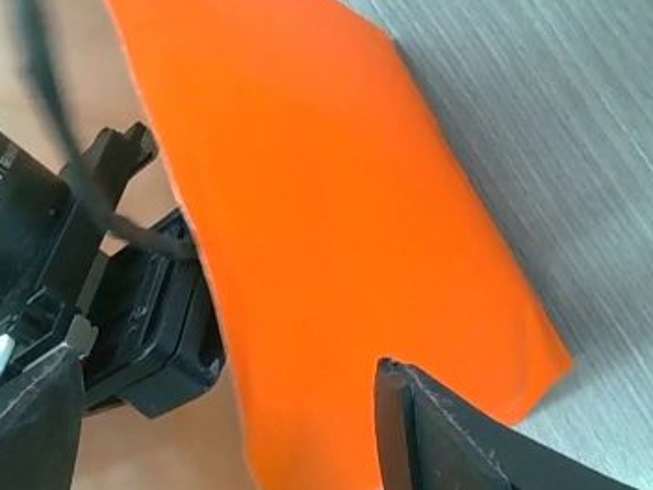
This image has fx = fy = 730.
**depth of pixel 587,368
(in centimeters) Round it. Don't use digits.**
Thirty-eight centimetres.

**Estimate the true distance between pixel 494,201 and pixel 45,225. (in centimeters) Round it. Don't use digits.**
Twenty-eight centimetres.

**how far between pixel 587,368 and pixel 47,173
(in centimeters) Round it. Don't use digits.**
Twenty-nine centimetres.

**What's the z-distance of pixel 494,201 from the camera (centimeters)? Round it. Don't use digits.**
Forty centimetres.

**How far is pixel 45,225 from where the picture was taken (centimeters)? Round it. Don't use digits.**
Eighteen centimetres.

